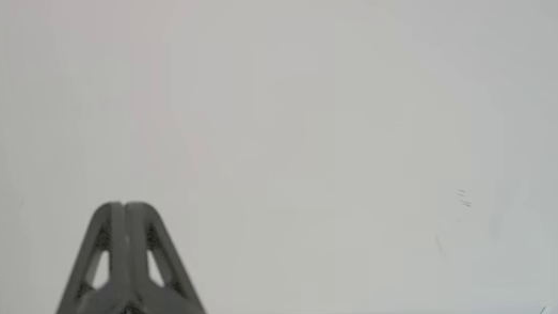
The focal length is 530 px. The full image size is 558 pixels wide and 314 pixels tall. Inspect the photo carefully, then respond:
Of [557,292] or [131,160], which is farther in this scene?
[557,292]

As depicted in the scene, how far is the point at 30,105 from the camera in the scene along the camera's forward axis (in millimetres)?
558

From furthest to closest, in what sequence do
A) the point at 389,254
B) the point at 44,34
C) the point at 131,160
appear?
the point at 389,254, the point at 131,160, the point at 44,34

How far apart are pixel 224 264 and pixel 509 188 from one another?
373 mm

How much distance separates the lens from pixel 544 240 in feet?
2.736

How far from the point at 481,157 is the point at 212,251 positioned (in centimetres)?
35.1

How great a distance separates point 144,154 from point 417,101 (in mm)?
320

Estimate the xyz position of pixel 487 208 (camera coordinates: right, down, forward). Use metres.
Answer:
(0.259, 0.066, 0.779)

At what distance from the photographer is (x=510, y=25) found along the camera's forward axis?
630mm

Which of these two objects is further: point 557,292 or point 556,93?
point 557,292

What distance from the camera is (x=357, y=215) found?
2.443ft

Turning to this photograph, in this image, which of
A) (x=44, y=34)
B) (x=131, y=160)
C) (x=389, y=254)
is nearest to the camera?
(x=44, y=34)

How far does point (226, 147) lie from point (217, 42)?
0.446ft

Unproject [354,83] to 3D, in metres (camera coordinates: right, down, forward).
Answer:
(0.081, -0.083, 0.635)

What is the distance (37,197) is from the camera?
63.8cm

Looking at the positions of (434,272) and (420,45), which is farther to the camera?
(434,272)

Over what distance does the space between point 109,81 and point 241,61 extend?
0.149 m

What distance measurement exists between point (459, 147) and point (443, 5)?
187 millimetres

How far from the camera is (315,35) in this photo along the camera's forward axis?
591 millimetres

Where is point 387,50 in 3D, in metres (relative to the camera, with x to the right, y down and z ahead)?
(0.113, -0.116, 0.620)

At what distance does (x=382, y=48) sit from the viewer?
2.026 ft

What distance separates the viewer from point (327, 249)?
772 millimetres

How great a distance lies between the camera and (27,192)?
631 mm
